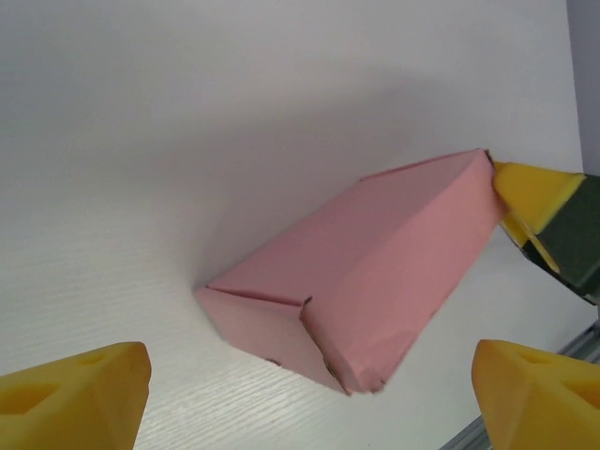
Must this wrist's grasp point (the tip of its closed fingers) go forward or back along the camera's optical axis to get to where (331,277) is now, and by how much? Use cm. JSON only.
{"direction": "forward", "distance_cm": 4.9}

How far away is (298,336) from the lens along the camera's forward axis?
0.449ft

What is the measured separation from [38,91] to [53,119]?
1.4 cm

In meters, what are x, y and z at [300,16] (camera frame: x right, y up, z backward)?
(0.003, 0.156, -0.274)

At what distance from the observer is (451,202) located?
176mm

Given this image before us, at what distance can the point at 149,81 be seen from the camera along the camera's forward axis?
0.682ft

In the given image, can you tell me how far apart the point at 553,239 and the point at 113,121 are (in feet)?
0.756

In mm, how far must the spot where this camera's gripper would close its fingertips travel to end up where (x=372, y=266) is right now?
63

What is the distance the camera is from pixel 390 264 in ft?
0.495

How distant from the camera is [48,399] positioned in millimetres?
65

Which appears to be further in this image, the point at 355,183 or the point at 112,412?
the point at 355,183

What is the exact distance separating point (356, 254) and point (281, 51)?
0.177m

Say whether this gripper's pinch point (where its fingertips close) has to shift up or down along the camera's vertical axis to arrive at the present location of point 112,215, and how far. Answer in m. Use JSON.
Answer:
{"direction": "up", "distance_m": 0.040}

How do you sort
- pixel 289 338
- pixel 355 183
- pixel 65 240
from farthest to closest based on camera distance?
pixel 355 183 > pixel 65 240 > pixel 289 338

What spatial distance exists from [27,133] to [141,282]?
90 millimetres

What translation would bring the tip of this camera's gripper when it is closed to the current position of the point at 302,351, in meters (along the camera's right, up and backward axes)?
(0.000, -0.015, -0.050)

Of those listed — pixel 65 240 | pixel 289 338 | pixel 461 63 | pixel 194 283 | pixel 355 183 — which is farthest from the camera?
pixel 461 63

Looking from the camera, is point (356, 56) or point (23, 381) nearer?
point (23, 381)

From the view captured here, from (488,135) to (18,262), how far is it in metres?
0.444

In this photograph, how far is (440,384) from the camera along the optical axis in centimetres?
33.8

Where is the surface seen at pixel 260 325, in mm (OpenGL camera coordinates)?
(-16, -44, -162)

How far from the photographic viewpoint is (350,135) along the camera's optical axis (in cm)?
29.5

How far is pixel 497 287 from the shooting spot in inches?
15.97

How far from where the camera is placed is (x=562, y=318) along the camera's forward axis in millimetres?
497

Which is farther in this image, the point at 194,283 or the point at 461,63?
the point at 461,63

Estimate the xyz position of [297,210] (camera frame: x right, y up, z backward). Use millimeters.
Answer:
(0, 10, -260)

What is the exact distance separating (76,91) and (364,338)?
18.3cm
